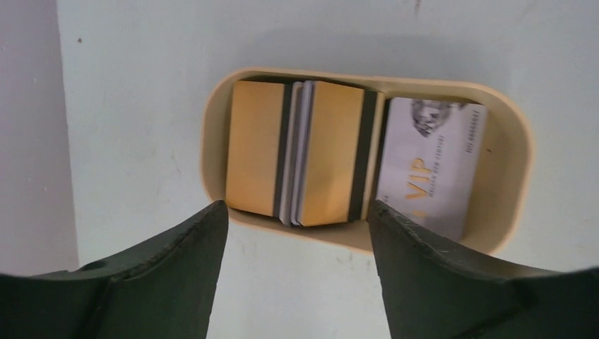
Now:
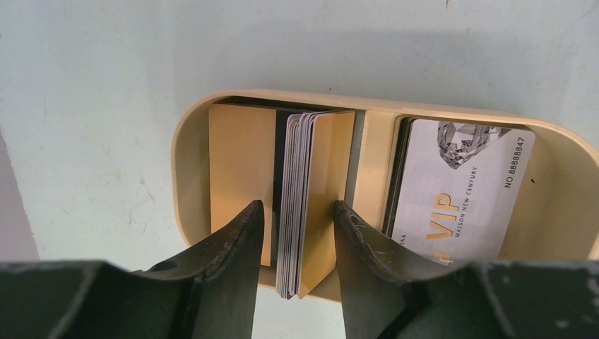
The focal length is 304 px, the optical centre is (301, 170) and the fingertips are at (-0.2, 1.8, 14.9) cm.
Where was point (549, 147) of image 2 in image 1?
[498, 119]
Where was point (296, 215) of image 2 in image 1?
[298, 163]
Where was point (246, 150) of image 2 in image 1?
[260, 117]
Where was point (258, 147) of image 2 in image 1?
[269, 115]
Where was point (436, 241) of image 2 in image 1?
[414, 201]
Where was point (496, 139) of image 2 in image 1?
[456, 112]
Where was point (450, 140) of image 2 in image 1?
[421, 114]
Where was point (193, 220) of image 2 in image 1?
[215, 181]
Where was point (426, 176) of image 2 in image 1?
[403, 144]
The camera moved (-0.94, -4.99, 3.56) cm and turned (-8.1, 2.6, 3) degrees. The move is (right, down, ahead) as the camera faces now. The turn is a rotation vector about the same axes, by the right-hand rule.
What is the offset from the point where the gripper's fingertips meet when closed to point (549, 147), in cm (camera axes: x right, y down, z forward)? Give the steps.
Match in image 1: (498, 119)
Lens distortion: small
With the camera's turn undone = (498, 119) rotated by (8.1, -2.6, -3) degrees = (482, 65)
Shift in y = 65 - 147 = -82 px
Pixels from centre = 65 - 170 = -105 px
Depth = (focal length * move down - pixels from centre * move ahead) / shift = (304 * (-4.99) - (-105) * 3.56) / (-82) = (-1516.96 - (-373.8)) / (-82) = -1143.16 / (-82) = 13.9 cm
Right of the camera: about 11.5 cm
Down from the camera: about -1.1 cm
From the fingertips = (right, down, depth) - fingertips = (11.5, -1.1, 13.9) - (-0.2, 1.8, 14.9) = (11.7, -2.9, -1.0) cm
If I closed now, would that point be between the fingertips? no
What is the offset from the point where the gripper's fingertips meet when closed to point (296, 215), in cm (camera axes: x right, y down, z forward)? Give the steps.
Match in image 1: (298, 163)
Lens distortion: small
With the camera's turn undone = (298, 163) rotated by (8.1, -2.6, -3) degrees = (283, 120)
Shift in y = 120 - 215 = -95 px
Pixels from centre = 120 - 170 = -50 px
Depth = (focal length * move down - pixels from centre * move ahead) / shift = (304 * (-4.99) - (-50) * 3.56) / (-95) = (-1516.96 - (-178)) / (-95) = -1338.96 / (-95) = 14.1 cm
Right of the camera = (x - centre x) * depth / focal length = (296 - 301) * 14.1 / 304 = -0.2 cm
Down from the camera = (y - centre y) * depth / focal length = (215 - 170) * 14.1 / 304 = 2.1 cm
From the fingertips = (right, down, depth) - fingertips = (-0.2, 2.1, 14.1) - (-0.2, 1.8, 14.9) = (0.0, 0.3, -0.8) cm
If I closed now, would that point be between the fingertips? yes
